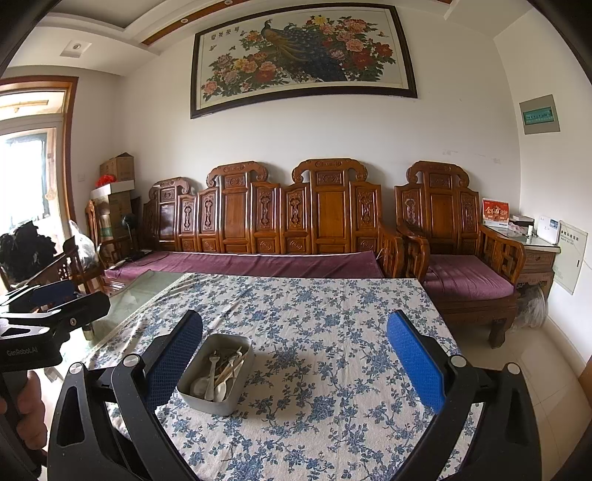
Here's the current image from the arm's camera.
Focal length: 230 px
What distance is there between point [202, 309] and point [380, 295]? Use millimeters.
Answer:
Looks like 632 millimeters.
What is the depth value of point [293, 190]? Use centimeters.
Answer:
Estimated at 156 centimeters.
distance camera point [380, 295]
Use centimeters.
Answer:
That's 76 centimeters.
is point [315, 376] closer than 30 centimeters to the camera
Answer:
no
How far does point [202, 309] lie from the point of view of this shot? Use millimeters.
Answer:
It's 740 millimeters away.
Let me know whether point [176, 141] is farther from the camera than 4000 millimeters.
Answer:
no
